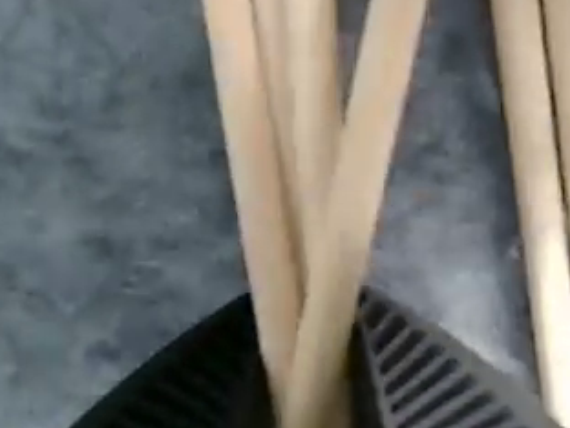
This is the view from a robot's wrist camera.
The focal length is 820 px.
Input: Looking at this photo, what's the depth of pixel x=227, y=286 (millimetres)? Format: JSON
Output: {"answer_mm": 121}
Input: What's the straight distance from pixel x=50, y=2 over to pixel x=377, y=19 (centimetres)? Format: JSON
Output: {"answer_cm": 4.3}
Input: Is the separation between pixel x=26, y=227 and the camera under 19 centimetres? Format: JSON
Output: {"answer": true}
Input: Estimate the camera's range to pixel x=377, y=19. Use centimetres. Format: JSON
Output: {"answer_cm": 9.6}
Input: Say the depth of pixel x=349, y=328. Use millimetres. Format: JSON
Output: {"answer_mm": 110}
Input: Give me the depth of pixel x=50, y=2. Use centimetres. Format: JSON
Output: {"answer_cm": 10.9}
